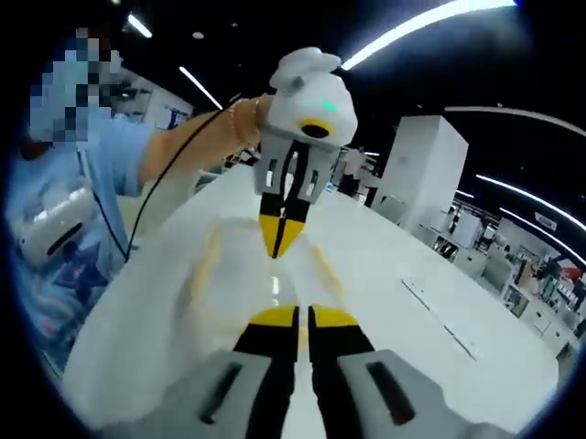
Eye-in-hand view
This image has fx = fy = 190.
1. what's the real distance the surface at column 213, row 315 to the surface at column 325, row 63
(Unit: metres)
They're about 0.279 m apart.
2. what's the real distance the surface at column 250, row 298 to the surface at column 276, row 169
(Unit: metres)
They're about 0.171 m apart.
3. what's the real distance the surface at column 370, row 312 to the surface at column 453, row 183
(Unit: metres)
They're about 3.592 m apart.
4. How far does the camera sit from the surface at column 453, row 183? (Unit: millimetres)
About 2651 mm from the camera.
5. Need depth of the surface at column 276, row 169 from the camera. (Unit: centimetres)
Approximately 18.5 cm.
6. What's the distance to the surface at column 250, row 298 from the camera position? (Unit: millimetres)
I'd estimate 239 mm.
